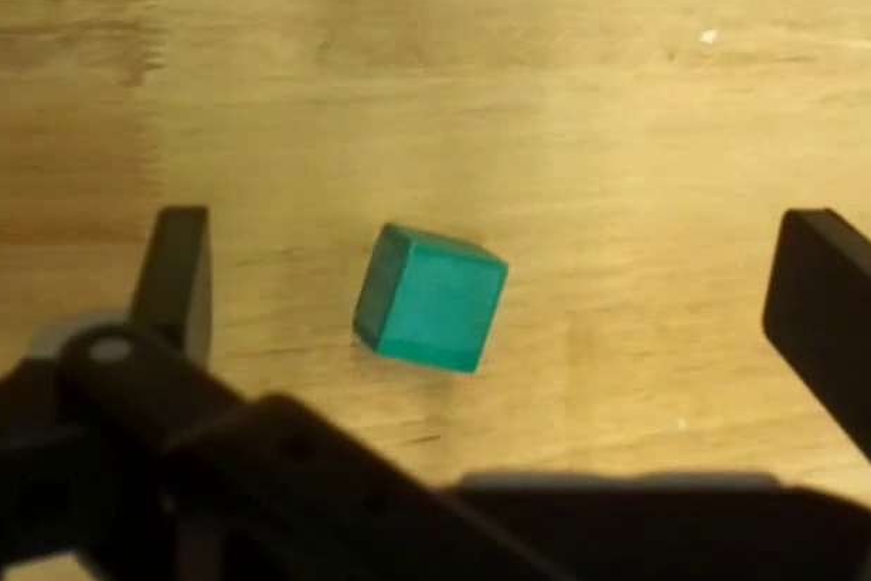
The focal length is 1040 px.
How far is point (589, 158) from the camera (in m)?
0.325
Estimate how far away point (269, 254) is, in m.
0.307
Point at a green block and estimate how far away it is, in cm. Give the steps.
Pixel: (439, 299)
Opposite edges: (364, 280), (492, 319)
Span in pixels = √((492 − 364)² + (319 − 280)²) = 134 px
Actual span ≈ 3.9 cm
Distance = focal length × actual span ÷ span in pixels = 1040 × 3.9 ÷ 134 = 30.3 cm
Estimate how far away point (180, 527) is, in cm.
9.6
